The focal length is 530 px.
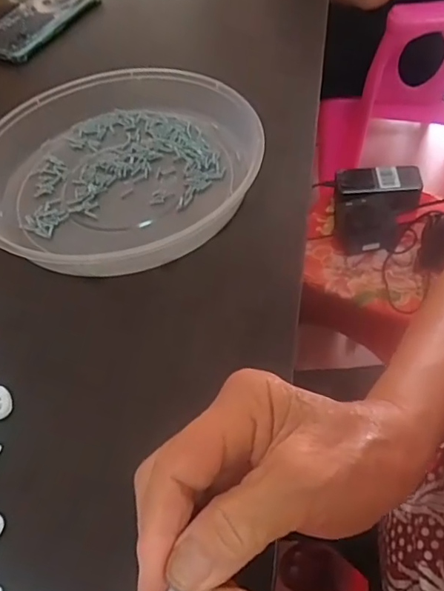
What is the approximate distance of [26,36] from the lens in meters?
0.631

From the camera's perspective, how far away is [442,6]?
2.642ft

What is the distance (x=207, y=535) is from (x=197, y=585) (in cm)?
1.7

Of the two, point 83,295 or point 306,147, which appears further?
point 306,147

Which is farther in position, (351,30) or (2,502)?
(351,30)

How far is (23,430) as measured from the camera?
337 mm

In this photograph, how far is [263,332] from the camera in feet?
1.209

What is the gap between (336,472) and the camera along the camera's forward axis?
0.185 m

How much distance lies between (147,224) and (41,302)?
103 millimetres

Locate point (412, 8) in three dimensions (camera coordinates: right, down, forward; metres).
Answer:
(0.302, -0.454, 0.822)

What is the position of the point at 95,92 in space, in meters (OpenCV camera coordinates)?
(-0.122, -0.197, 0.524)

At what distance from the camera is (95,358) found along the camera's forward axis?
1.165ft

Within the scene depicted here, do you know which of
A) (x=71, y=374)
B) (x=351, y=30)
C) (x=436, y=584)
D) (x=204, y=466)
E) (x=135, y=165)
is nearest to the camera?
(x=204, y=466)

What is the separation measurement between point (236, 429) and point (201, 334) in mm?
168

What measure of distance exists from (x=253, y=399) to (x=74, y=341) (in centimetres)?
19.8

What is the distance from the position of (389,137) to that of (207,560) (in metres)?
1.599

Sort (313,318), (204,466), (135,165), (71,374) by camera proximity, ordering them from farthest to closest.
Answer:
(313,318) → (135,165) → (71,374) → (204,466)

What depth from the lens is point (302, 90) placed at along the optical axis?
552 millimetres

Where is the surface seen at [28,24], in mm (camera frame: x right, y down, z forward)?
(-231, -326, 653)

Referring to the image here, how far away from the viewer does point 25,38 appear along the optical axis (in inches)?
24.77

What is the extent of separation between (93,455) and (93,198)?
222mm

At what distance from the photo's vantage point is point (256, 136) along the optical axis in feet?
1.446

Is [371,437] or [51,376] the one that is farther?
[51,376]
